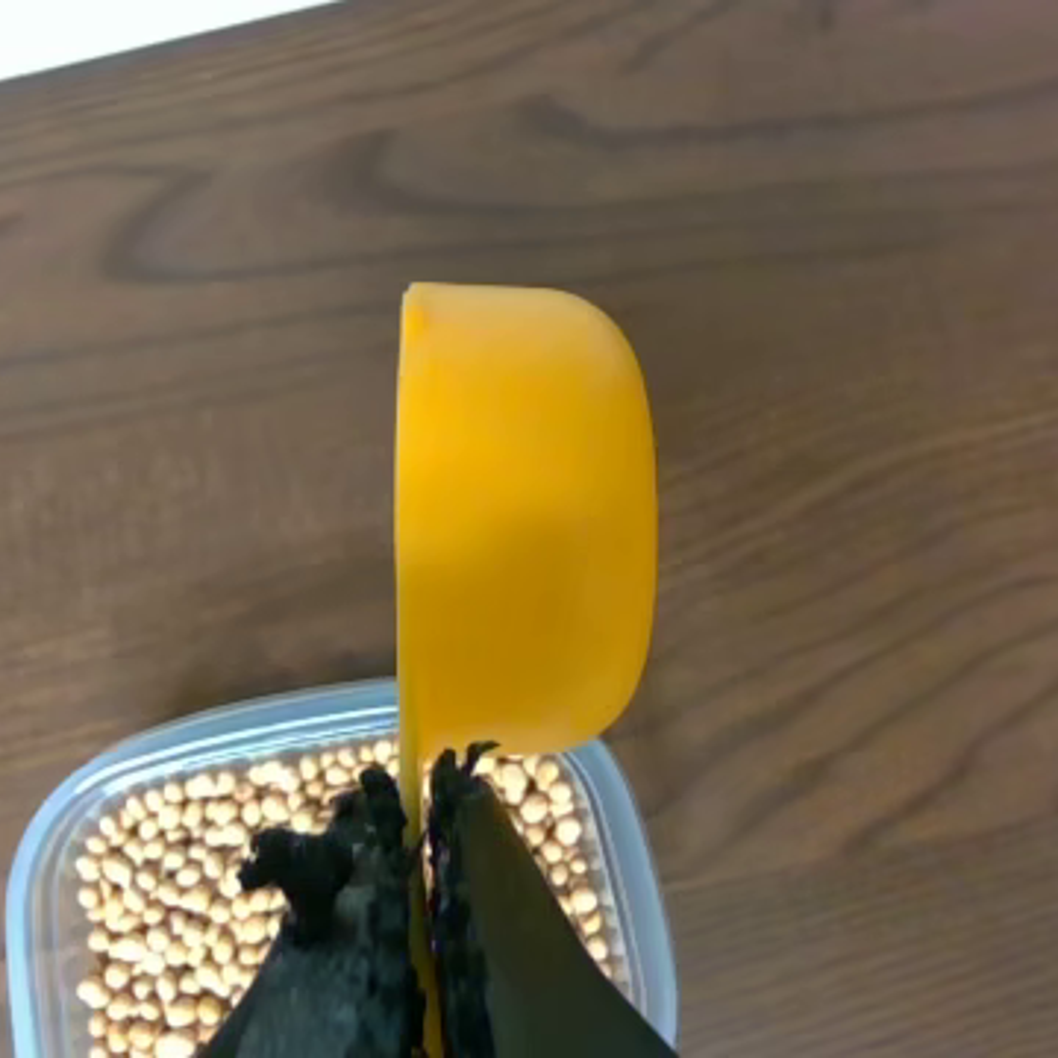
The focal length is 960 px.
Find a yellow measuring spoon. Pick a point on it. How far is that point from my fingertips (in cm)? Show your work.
Where the fingertips would meet: at (388, 874), depth ≈ 9.5 cm
Yellow measuring spoon: at (521, 430), depth ≈ 9.7 cm
Forward = object depth − fingertip depth = 9.7 − 9.5 = 0.2 cm
Right of the fingertips ≈ 1.3 cm
Down from the fingertips ≈ -4.4 cm
Straight-line distance = √(forward² + right² + down²) = √(0.2² + 1.3² + (-4.4)²) = 4.6 cm
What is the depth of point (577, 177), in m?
0.35
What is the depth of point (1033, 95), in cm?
35.2
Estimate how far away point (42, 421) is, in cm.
34.7
